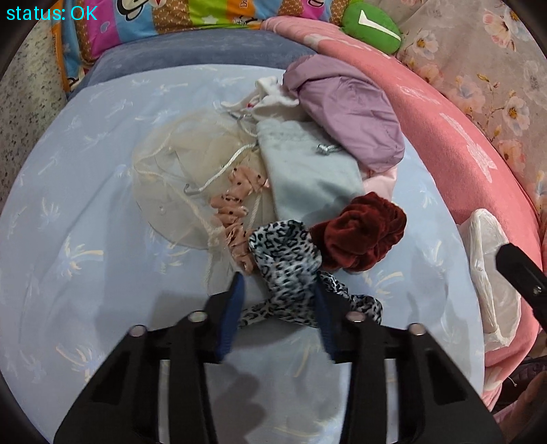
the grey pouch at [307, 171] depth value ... 14.3 cm
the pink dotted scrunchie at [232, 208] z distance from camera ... 13.2 cm
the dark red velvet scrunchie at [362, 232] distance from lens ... 10.9 cm
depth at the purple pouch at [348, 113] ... 15.0 cm
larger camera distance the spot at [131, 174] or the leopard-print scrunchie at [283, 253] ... the spot at [131, 174]
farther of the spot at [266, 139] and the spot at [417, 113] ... the spot at [417, 113]
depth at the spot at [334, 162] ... 15.2 cm
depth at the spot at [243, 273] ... 13.3 cm
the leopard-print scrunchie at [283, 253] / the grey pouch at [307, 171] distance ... 6.3 cm
